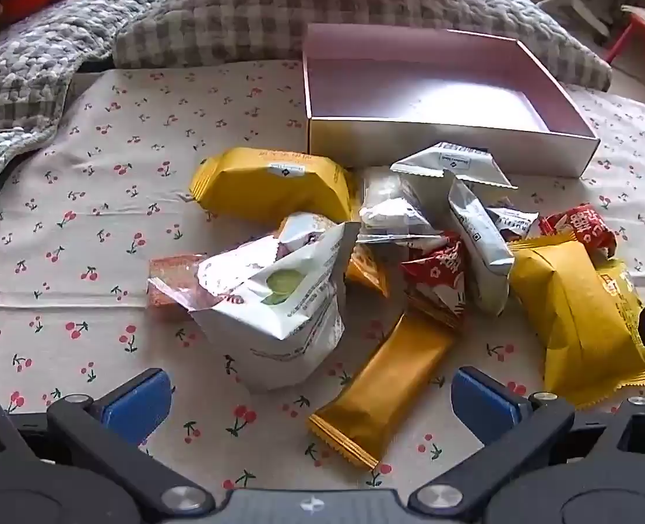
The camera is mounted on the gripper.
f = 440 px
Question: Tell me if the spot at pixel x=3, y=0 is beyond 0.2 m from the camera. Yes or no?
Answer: Yes.

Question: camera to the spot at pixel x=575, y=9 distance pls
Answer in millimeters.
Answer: ~1445 mm.

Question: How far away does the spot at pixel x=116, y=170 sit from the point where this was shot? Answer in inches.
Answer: ~13.4 in.

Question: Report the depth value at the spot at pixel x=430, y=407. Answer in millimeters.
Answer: ~222 mm.

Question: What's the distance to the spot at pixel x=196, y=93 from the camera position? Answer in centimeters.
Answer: ~41.7 cm.

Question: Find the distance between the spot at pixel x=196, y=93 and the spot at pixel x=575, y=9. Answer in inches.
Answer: ~74.3 in.

